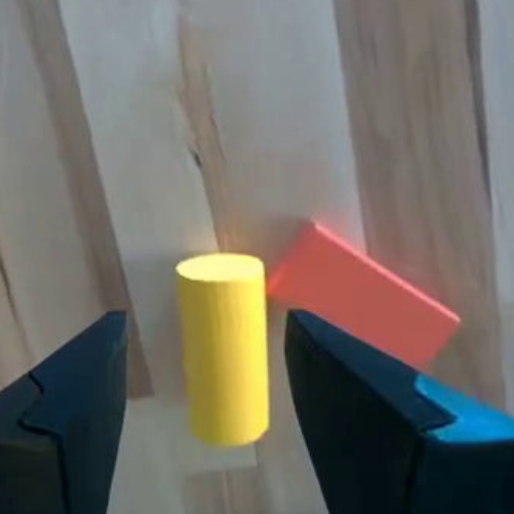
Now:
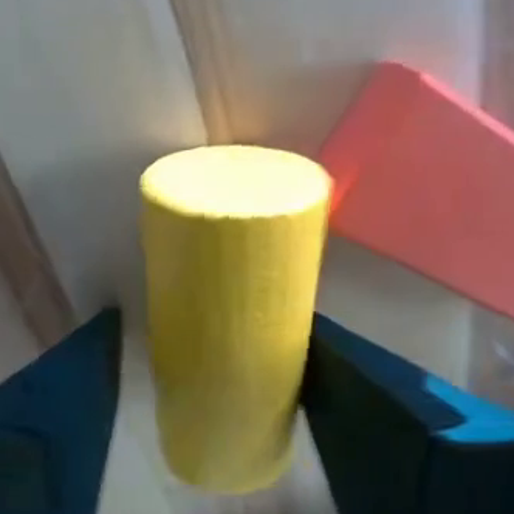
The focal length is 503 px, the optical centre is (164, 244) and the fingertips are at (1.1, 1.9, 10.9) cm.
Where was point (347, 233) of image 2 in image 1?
[286, 301]
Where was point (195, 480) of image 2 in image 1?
[213, 440]
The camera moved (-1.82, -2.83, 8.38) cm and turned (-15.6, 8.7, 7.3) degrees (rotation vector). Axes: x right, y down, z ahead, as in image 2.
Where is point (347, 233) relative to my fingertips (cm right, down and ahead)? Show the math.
Same point in image 1: (286, 301)
Lens distortion: small
Corrected for the turn = (286, 301) rotated by (15.6, -8.7, -7.3) degrees = (205, 153)
Parallax in x = 205 - 347 = -142 px
Pixels from centre = 205 - 164 = 41 px
Depth = (focal length * move right - pixels from centre * move ahead) / parallax = (503 * (-1.82) - 41 * 8.38) / (-142) = (-915.46 - 343.58) / (-142) = -1259.04 / (-142) = 8.9 cm
Right of the camera = (x - centre x) * depth / focal length = (347 - 164) * 8.9 / 503 = 3.2 cm
Down from the camera = (y - centre y) * depth / focal length = (233 - 244) * 8.9 / 503 = -0.2 cm
From the fingertips = (right, down, depth) - fingertips = (3.2, -0.2, 8.9) - (1.1, 1.9, 10.9) = (2.1, -2.1, -2.0) cm
Between the fingers? no
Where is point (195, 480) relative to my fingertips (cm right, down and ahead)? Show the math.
Same point in image 1: (213, 440)
Lens distortion: small
Corrected for the turn = (213, 440) rotated by (15.6, -8.7, -7.3) degrees = (150, 291)
Parallax in y = 291 - 480 = -189 px
Pixels from centre = 291 - 244 = 47 px
Depth = (focal length * move down - pixels from centre * move ahead) / parallax = (503 * (-2.83) - 47 * 8.38) / (-189) = (-1423.49 - 393.86) / (-189) = -1817.35 / (-189) = 9.6 cm
Right of the camera = (x - centre x) * depth / focal length = (195 - 164) * 9.6 / 503 = 0.6 cm
Down from the camera = (y - centre y) * depth / focal length = (480 - 244) * 9.6 / 503 = 4.5 cm
From the fingertips = (right, down, depth) - fingertips = (0.6, 4.5, 9.6) - (1.1, 1.9, 10.9) = (-0.5, 2.6, -1.3) cm
Between the fingers? no
